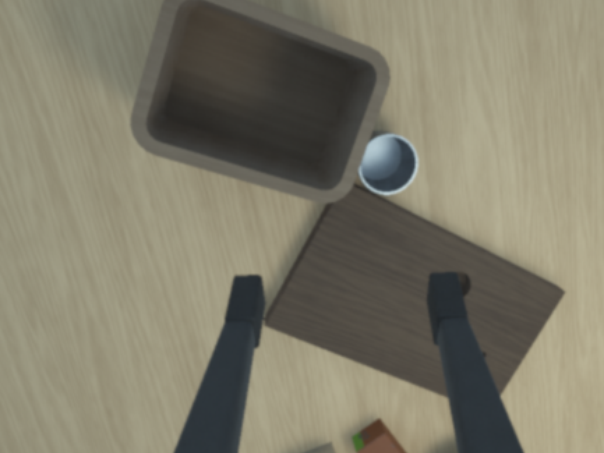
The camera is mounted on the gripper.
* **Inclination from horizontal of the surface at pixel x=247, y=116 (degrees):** 0
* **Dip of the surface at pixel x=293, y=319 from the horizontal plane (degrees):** 0
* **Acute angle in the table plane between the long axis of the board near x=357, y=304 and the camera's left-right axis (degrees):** 28
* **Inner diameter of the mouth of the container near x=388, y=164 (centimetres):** 3.9
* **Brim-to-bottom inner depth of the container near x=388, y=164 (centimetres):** 2.9
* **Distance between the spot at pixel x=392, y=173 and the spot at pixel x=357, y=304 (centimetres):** 10.2
